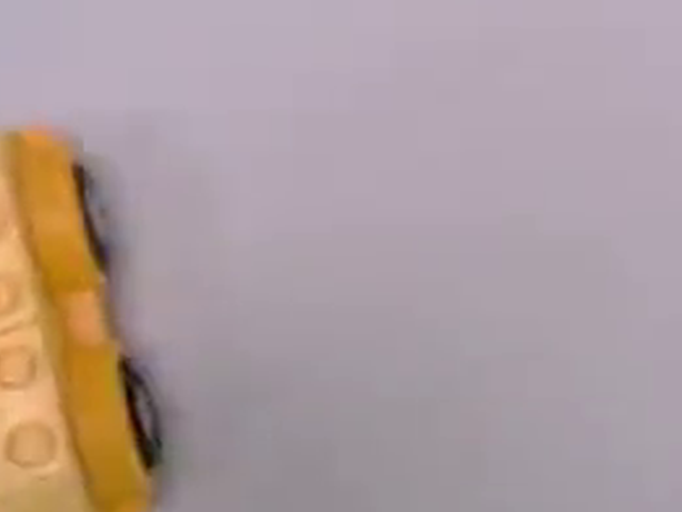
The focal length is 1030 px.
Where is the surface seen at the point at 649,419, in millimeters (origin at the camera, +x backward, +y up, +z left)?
(-271, -43, -82)

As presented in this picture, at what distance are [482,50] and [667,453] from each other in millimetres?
119

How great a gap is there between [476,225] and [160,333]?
0.282 feet

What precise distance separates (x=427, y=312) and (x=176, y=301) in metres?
0.06

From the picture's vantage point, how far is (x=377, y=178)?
272mm

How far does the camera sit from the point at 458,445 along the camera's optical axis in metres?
0.27

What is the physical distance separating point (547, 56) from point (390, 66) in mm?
45

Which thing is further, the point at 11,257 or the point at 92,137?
the point at 92,137

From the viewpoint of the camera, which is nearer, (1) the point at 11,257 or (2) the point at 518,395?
(1) the point at 11,257

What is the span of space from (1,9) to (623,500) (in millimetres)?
206

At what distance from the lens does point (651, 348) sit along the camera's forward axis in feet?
0.90

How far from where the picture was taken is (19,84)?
26.7cm

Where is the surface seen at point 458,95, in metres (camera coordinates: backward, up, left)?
(-0.277, 0.044, -0.032)

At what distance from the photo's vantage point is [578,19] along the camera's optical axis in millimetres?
283

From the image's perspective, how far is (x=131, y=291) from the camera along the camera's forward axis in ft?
0.86

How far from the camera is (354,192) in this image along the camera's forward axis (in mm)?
271

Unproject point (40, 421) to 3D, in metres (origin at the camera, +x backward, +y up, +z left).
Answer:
(-0.219, -0.034, 0.061)

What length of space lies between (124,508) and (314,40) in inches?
5.00

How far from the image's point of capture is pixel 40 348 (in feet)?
0.73

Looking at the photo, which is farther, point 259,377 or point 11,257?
point 259,377

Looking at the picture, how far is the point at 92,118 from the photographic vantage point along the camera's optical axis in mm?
268
